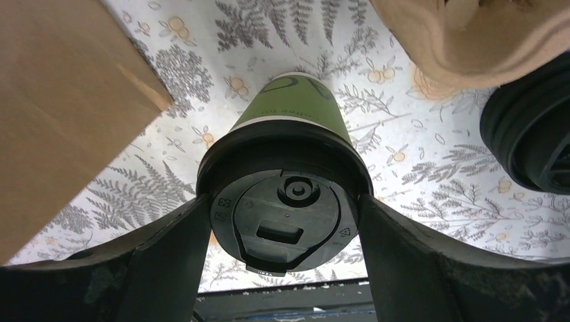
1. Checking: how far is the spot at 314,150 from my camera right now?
125mm.
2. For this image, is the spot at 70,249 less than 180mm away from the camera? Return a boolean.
False
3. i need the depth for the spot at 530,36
140mm.
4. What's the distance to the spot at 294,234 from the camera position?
150mm.
